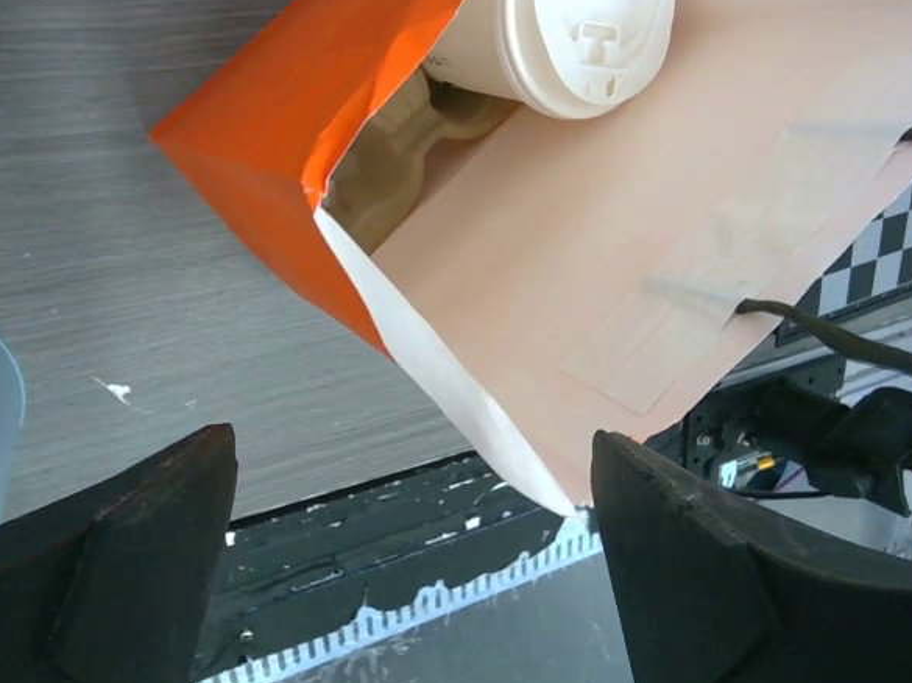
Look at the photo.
the bag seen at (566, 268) L/R of the jaws: Right.
the white lid L/R of the jaws: Right.
